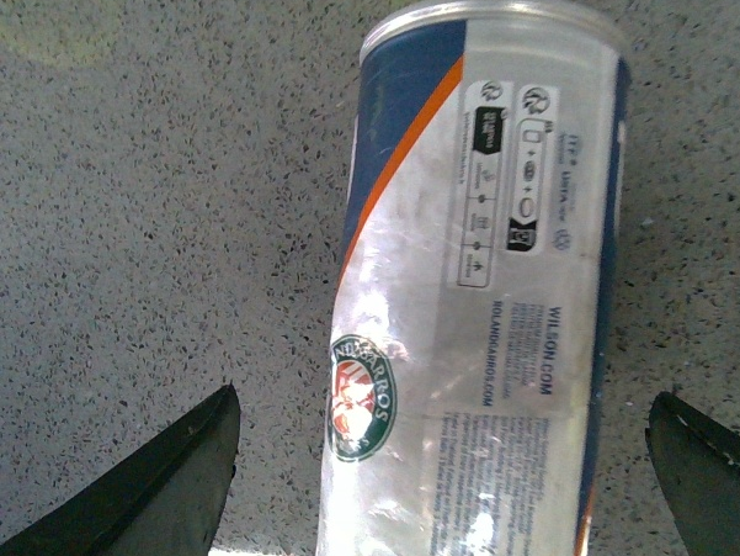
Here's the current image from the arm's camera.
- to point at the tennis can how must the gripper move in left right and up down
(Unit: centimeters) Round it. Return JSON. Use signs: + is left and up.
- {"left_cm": -1, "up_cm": 2}
